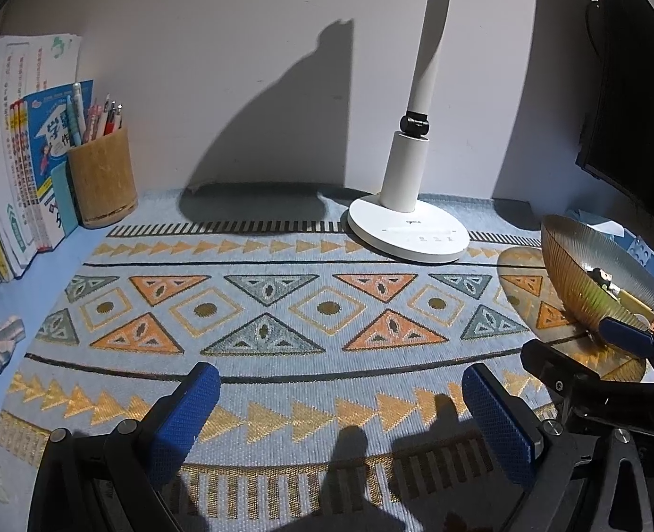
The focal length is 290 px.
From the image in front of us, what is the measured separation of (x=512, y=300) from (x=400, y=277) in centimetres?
12.9

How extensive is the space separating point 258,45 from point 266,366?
37.3 cm

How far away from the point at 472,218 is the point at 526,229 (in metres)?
0.127

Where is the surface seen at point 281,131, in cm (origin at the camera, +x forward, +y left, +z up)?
(36.5, 6.3, 18.5)

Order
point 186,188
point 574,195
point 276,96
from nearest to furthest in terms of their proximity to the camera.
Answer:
point 276,96 < point 186,188 < point 574,195

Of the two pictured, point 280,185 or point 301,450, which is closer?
point 301,450

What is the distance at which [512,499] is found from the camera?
0.333 ft

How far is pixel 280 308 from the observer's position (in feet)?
0.738

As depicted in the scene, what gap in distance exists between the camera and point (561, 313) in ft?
0.822

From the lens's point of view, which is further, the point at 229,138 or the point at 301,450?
the point at 229,138

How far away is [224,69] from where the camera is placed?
0.301 m

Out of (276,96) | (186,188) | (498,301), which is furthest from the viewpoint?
(186,188)

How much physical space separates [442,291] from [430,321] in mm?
48

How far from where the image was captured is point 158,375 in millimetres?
159

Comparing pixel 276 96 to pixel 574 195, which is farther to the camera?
pixel 574 195

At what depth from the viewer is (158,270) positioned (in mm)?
247

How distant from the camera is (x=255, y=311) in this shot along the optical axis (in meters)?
0.220

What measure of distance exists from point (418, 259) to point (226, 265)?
193 millimetres

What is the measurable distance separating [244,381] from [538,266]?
0.399m

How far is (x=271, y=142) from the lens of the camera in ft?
1.221

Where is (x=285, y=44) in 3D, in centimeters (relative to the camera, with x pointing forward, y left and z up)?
(29.3, 5.6, 28.8)

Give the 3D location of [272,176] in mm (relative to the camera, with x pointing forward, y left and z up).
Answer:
(401, 80, 130)

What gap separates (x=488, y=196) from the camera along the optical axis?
45.2 cm
